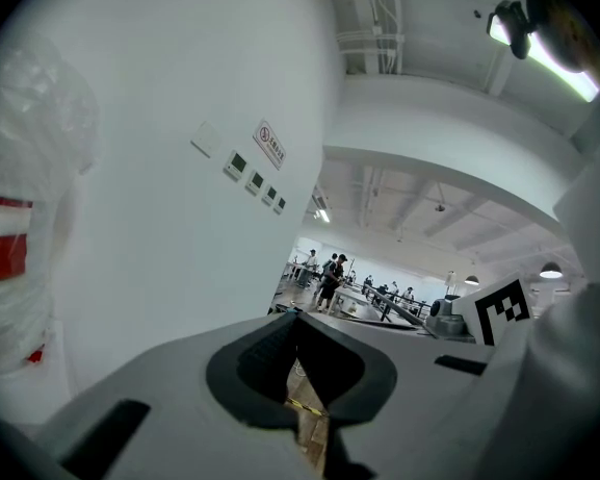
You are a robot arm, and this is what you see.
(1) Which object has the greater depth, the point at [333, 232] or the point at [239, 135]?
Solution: point at [333, 232]
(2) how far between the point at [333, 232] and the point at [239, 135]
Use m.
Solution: 4.36
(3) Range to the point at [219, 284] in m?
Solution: 0.63
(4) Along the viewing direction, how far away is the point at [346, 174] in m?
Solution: 3.27
